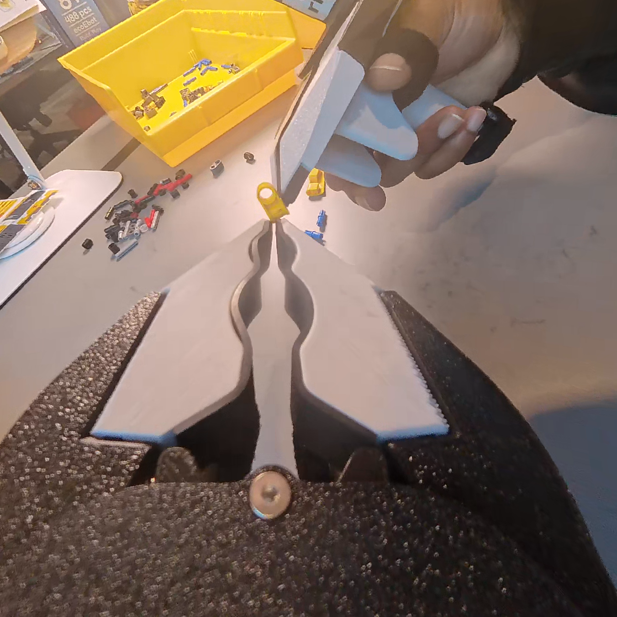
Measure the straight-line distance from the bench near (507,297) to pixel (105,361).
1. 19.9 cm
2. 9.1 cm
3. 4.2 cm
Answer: 1
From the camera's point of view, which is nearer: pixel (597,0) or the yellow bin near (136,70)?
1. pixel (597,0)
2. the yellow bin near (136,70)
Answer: 1
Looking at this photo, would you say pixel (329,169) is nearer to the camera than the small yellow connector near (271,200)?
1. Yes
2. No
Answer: 2
